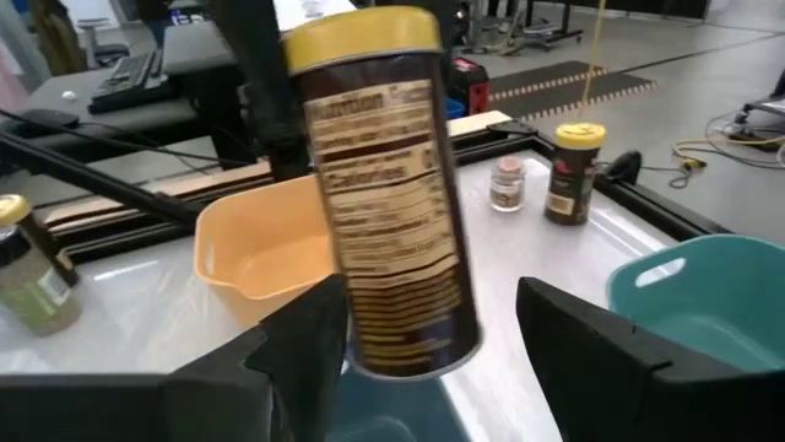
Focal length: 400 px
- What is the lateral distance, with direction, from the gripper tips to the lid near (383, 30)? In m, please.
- 0.015 metres left
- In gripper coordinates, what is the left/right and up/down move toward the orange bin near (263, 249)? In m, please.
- 0.165 metres left / 0.130 metres down
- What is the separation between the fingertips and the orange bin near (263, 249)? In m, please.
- about 0.376 metres
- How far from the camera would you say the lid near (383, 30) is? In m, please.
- about 0.102 metres
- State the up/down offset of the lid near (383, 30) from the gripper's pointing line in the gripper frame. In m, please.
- 0.066 metres up
